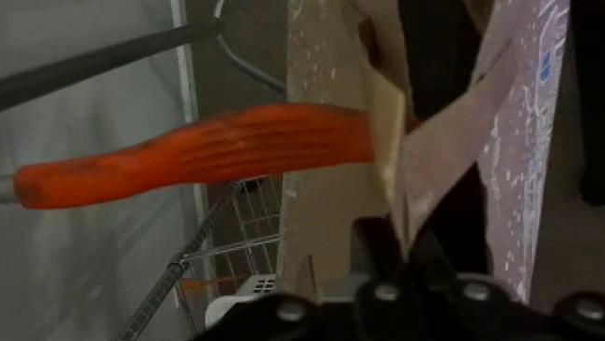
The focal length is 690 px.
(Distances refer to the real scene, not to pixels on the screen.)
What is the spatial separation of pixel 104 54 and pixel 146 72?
60.7 centimetres

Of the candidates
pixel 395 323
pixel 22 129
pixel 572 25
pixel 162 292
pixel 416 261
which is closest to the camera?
pixel 395 323

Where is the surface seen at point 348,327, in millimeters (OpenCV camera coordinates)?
(8, 28, 122)

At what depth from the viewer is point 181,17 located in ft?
5.266

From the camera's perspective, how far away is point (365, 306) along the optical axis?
12.3cm

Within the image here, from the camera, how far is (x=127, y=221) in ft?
3.971

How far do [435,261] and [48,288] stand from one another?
862mm

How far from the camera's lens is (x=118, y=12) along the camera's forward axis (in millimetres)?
1241

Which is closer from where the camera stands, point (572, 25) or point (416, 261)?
point (416, 261)

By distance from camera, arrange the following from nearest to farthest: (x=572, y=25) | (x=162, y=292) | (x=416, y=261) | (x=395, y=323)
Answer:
(x=395, y=323) → (x=416, y=261) → (x=162, y=292) → (x=572, y=25)

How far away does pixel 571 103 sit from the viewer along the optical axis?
5.279 feet

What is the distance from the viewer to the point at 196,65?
1.662 meters

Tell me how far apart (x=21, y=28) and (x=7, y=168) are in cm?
18.8

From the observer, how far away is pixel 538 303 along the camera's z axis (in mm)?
1750

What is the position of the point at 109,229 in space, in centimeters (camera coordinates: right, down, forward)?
(-32.2, 9.9, 113.0)

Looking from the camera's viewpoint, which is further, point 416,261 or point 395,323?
point 416,261

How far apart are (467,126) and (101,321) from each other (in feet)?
3.362

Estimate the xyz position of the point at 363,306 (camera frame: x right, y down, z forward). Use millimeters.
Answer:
(11, 24, 123)

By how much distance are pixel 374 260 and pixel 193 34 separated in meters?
1.034

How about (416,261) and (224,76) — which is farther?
(224,76)

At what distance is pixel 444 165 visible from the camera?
0.154 m

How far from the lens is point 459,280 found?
0.443 ft

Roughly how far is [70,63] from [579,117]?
1267mm
